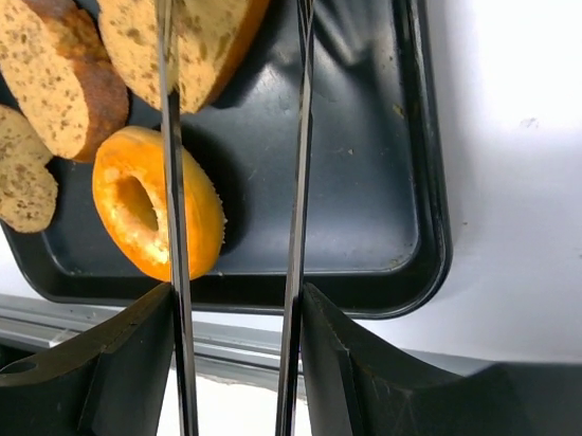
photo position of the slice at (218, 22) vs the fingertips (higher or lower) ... higher
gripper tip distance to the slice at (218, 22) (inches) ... 5.0
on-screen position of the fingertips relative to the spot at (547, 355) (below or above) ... above
